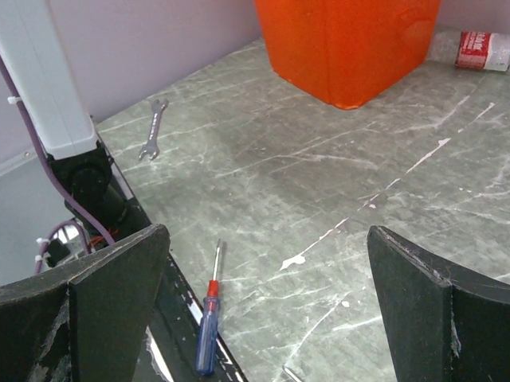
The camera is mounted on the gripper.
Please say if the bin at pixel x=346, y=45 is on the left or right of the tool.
right

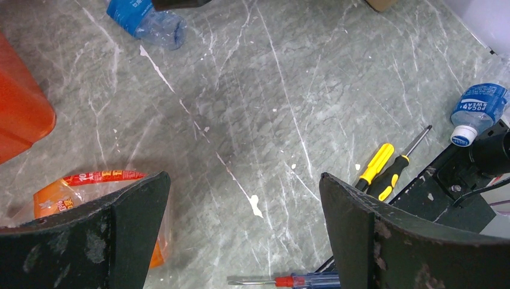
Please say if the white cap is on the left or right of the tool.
right

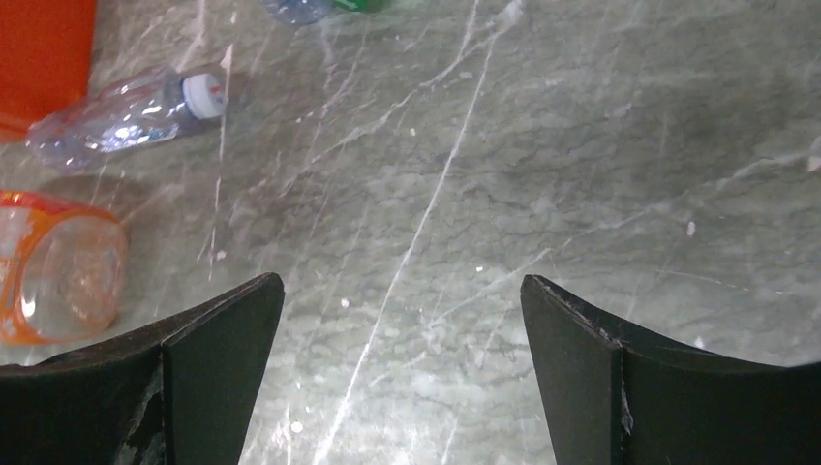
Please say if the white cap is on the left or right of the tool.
left

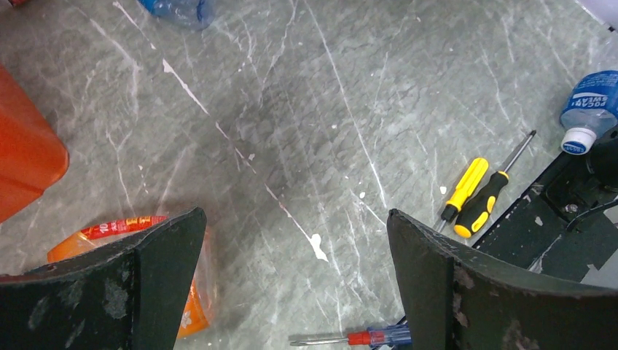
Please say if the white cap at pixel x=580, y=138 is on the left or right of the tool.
right

